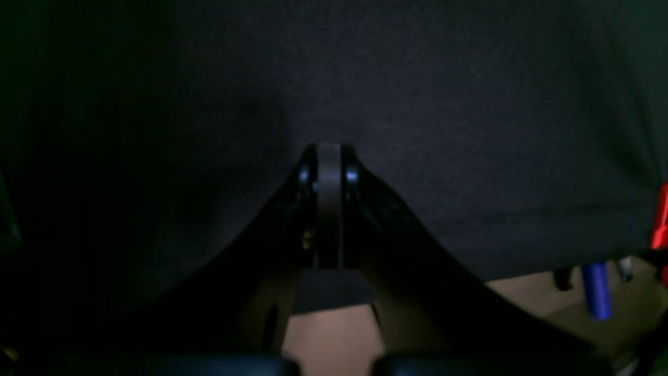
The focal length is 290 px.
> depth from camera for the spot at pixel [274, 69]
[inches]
6.1 inches
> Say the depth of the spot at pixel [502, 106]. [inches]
7.1 inches
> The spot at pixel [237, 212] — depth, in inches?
6.8 inches
